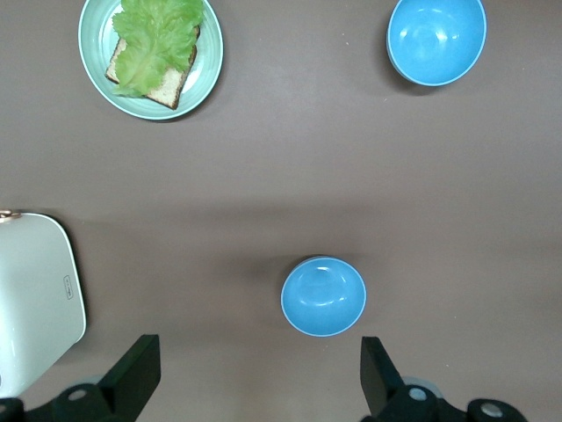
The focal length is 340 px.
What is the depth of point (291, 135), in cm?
52.7
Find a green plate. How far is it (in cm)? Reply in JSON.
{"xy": [98, 39], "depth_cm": 47.6}
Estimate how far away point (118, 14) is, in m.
0.451
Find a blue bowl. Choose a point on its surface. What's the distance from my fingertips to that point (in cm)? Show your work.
Where the fingertips would meet: pixel (262, 343), depth ≈ 16.4 cm
Blue bowl: pixel (435, 37), depth ≈ 49.4 cm
Forward = object depth - fingertip depth = 49.4 - 16.4 = 33.0 cm
Right of the fingertips ≈ 23.3 cm
Down from the fingertips ≈ -32.2 cm
Straight-line distance = sqrt(forward^2 + right^2 + down^2) = sqrt(33.0^2 + 23.3^2 + (-32.2)^2) = 51.7 cm
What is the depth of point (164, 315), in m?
0.586
